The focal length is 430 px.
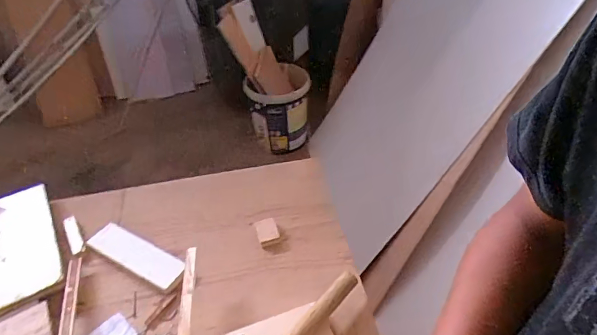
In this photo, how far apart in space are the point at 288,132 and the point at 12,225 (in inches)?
55.63

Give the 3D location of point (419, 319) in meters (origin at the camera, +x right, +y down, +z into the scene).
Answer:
(0.371, 0.465, 1.324)

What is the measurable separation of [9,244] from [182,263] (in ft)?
1.059

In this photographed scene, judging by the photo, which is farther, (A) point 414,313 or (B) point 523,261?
(A) point 414,313

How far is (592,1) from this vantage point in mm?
1065

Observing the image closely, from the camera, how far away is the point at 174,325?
693mm

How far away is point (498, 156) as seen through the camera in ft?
4.089

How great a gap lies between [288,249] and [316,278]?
74 mm

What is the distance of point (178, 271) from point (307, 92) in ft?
4.751

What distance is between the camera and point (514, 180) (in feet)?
4.201

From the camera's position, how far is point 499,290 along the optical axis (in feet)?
1.395

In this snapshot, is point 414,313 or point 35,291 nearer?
point 35,291

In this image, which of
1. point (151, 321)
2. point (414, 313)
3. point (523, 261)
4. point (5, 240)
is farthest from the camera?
point (414, 313)

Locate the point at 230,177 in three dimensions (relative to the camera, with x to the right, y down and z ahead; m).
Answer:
(-0.150, 0.022, 0.947)

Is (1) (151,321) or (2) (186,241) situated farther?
(2) (186,241)

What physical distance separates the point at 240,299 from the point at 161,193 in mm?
312

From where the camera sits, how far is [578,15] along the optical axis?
1080 millimetres

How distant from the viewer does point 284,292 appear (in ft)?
2.454

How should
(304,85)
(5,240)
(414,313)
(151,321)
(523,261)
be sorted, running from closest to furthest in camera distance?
(523,261) → (151,321) → (5,240) → (414,313) → (304,85)

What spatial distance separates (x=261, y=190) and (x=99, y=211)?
32.2cm

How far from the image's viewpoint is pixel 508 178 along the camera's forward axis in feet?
4.184

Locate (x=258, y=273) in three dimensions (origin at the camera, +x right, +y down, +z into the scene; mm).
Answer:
(-71, 185, 758)

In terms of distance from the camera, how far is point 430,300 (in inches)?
52.95
